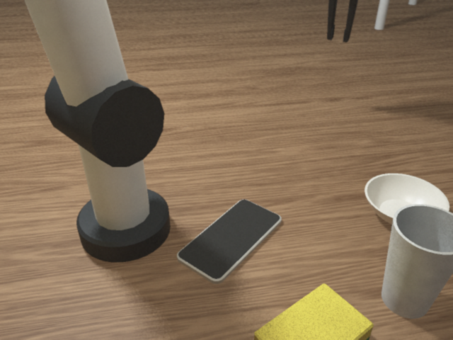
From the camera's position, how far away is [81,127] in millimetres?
422

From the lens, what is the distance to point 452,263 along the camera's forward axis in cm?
39.9

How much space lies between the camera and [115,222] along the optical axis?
1.700ft

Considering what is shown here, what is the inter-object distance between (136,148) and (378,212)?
331 millimetres

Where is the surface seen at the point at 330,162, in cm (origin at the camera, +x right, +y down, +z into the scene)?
(17.5, -1.3, 71.1)

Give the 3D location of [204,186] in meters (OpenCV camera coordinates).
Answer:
(-0.035, 0.026, 0.656)

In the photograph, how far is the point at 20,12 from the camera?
1.49 meters

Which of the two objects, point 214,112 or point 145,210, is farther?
point 214,112

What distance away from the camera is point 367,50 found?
116.5cm

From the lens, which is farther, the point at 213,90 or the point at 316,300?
the point at 213,90

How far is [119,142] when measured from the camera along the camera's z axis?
440 millimetres

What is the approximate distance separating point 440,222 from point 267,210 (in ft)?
0.74

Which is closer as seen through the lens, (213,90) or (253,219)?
(253,219)

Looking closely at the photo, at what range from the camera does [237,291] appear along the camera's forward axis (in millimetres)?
491

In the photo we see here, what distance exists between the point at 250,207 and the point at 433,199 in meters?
0.26

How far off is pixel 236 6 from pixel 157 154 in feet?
3.33

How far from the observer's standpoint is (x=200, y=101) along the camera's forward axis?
90.3cm
